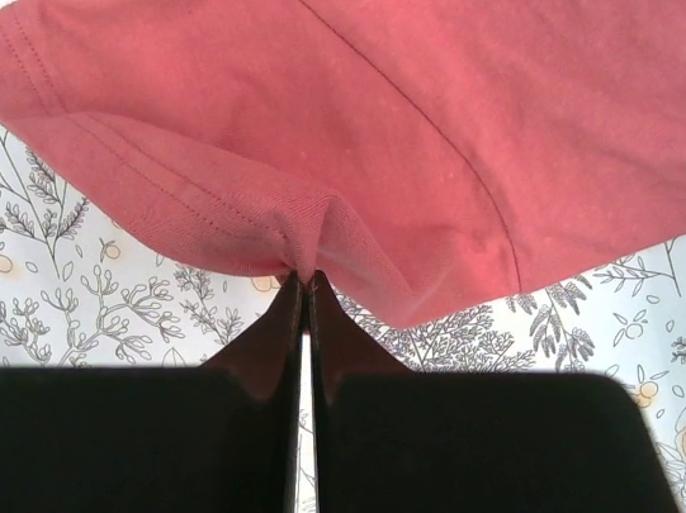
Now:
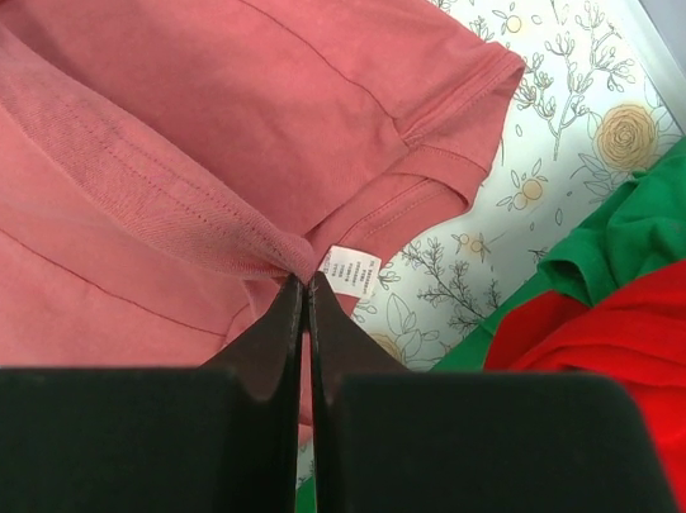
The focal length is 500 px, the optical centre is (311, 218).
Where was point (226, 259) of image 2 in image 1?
moved
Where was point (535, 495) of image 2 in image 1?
on the gripper
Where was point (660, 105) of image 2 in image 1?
out of view
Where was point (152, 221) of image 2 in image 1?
moved
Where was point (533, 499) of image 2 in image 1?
on the gripper
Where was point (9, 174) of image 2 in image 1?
out of view
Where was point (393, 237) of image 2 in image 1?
out of view
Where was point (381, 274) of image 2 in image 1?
out of view
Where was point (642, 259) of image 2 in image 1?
out of view
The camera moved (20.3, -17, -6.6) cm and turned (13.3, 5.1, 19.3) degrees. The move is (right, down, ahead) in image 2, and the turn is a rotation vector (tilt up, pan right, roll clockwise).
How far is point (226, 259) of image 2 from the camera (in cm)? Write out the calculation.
Same point in image 1: it moved, so can't triangulate
Depth by eye ≈ 15.5 cm
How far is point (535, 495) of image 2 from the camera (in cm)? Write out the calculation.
Same point in image 1: it moves with the camera, so can't triangulate
Depth by eye ≈ 2.9 cm
